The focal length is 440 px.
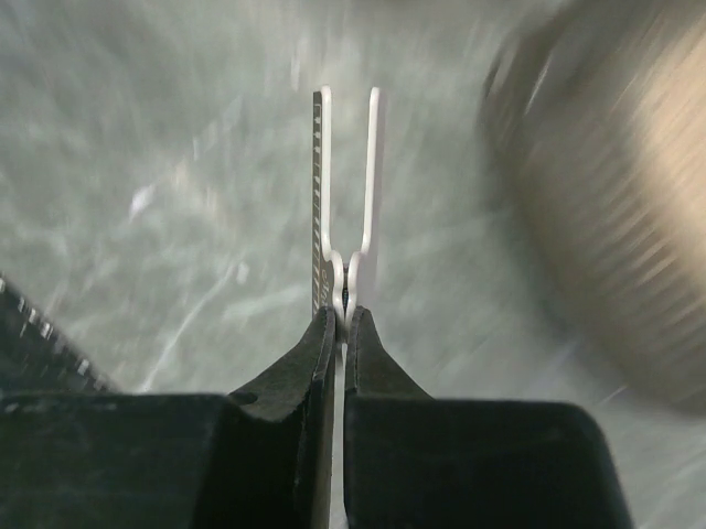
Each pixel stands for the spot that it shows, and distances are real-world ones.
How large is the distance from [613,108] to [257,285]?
0.244 metres

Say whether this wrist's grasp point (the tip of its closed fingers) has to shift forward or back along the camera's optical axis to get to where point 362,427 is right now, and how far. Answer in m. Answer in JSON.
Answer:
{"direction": "back", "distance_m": 0.117}

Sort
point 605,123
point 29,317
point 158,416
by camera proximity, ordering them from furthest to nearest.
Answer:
point 29,317 → point 605,123 → point 158,416

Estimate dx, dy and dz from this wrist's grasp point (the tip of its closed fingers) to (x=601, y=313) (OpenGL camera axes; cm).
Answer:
(14.2, -1.1, -9.5)

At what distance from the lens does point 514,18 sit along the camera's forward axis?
0.286 meters

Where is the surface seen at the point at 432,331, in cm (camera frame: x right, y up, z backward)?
(5.2, -5.0, -31.7)

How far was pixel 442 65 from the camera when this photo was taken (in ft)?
0.952

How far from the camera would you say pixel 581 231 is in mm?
232

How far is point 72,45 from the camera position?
28.8 cm

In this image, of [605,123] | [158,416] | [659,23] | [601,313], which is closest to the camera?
[158,416]

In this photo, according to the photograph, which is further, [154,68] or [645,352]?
[154,68]

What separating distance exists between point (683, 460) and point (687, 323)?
0.171 meters

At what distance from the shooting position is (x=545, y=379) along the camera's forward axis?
1.060 ft

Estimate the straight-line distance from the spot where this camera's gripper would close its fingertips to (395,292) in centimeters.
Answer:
16.6

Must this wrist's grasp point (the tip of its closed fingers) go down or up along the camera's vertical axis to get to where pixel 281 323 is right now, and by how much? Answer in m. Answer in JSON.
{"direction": "down", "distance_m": 0.026}

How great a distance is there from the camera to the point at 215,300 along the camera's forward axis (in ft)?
1.028

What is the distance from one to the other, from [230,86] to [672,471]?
1.436 ft

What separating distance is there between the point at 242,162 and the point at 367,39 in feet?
0.389

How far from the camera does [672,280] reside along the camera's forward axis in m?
0.234

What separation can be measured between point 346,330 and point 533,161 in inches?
6.12

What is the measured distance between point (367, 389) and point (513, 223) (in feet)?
0.838

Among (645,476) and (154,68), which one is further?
(645,476)

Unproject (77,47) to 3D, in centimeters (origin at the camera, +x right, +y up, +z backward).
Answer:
(-19.0, 14.4, -28.8)

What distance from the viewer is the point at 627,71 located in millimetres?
285

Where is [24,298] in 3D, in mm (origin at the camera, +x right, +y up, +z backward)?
(-245, -26, -313)

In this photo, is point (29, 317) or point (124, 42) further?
point (29, 317)

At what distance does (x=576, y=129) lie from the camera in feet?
0.726
